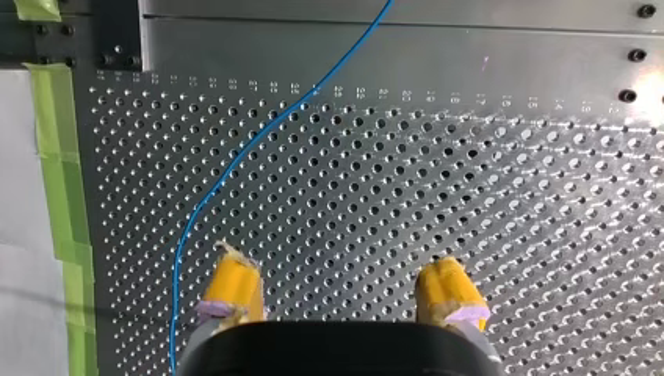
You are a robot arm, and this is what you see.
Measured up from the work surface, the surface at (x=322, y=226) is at 0 millimeters.
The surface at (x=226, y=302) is 320 millimeters above the work surface.
